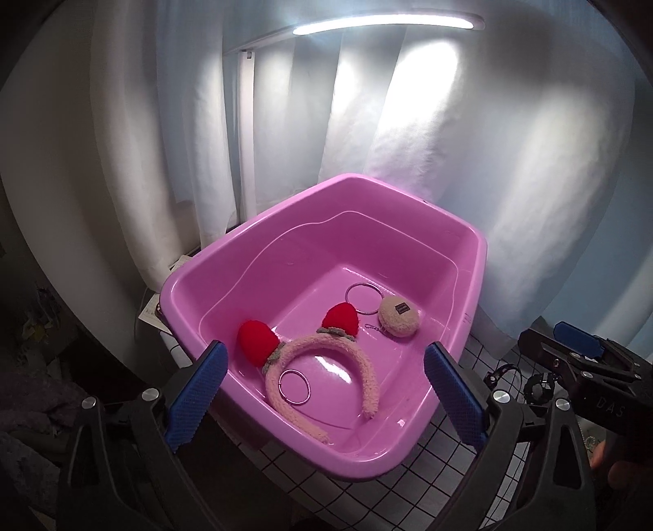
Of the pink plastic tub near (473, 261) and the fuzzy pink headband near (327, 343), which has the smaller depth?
the pink plastic tub
